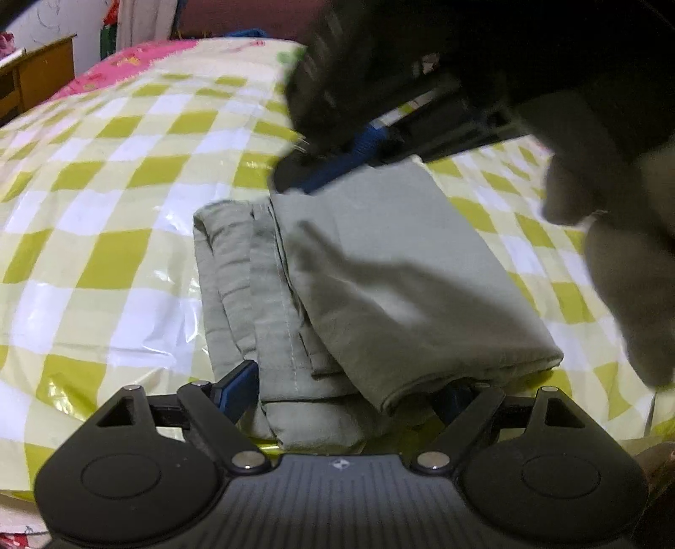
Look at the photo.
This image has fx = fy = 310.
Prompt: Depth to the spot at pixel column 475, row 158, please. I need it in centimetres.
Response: 45.6 centimetres

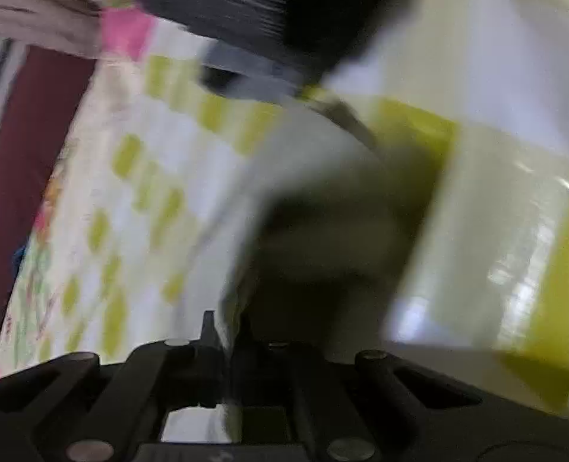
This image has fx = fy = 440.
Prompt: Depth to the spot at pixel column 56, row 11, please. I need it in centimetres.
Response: 162.9 centimetres

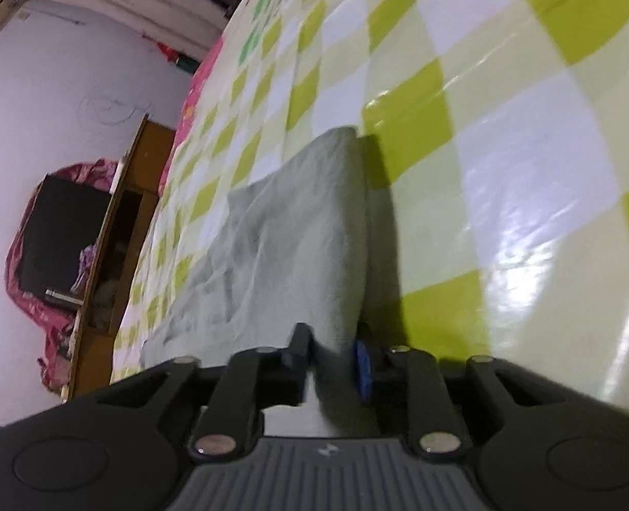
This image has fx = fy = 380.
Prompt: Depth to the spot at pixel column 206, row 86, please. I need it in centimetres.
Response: 91.3 centimetres

